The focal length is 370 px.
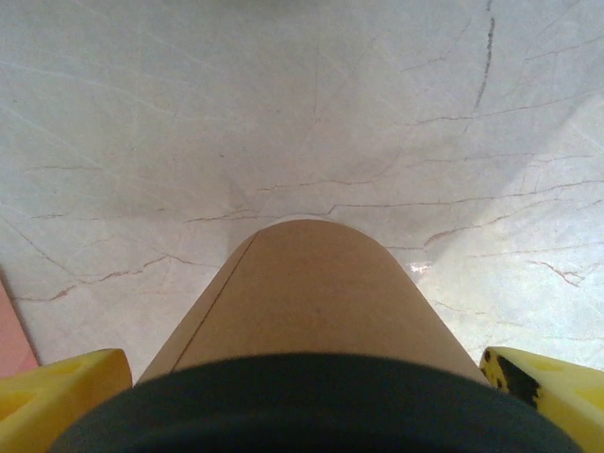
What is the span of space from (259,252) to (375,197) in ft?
0.141

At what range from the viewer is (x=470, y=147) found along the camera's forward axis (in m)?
0.114

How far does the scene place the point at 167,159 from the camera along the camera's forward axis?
0.390 feet

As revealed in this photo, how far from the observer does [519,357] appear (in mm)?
81

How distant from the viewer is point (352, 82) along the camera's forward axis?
0.355ft

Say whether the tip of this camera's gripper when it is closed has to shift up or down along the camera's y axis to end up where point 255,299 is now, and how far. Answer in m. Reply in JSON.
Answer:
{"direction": "up", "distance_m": 0.020}

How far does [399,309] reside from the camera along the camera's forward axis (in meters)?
0.078

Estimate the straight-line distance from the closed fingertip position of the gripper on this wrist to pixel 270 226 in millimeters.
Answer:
50

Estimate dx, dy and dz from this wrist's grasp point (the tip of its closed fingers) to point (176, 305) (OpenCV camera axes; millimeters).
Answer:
(-47, -6, 47)

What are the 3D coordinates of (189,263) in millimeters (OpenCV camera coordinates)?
(-39, 13, 133)

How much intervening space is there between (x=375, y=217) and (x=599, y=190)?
7.2 cm

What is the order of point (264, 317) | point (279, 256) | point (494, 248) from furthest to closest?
point (494, 248) > point (279, 256) > point (264, 317)

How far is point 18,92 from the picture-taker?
112 millimetres

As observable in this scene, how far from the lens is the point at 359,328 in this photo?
6.4cm

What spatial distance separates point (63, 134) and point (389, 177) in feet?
0.343

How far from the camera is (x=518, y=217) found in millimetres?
123

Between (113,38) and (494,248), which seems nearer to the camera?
(113,38)

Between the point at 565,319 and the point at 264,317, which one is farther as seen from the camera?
the point at 565,319

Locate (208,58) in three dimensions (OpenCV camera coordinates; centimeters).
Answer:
(-2.6, -4.9, 10.7)

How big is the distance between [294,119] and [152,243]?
2.59 inches

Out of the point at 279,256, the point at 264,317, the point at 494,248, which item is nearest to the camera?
the point at 264,317

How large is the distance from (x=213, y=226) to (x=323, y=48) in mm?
66

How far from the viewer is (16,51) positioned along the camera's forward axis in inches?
4.24

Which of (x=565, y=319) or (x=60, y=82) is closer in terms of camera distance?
(x=60, y=82)

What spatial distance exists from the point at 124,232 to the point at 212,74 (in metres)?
0.062

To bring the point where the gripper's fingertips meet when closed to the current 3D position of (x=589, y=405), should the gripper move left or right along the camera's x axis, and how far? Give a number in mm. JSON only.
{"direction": "right", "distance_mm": 48}

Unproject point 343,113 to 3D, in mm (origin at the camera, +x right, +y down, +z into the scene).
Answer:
(14, -34, 112)
